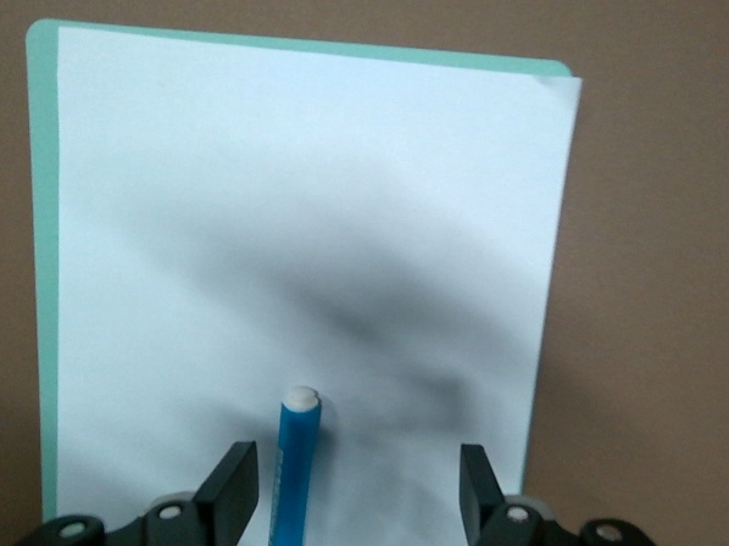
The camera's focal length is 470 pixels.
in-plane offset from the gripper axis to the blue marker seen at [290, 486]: left: 0.033m, then down: 0.029m
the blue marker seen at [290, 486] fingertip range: 0.059m
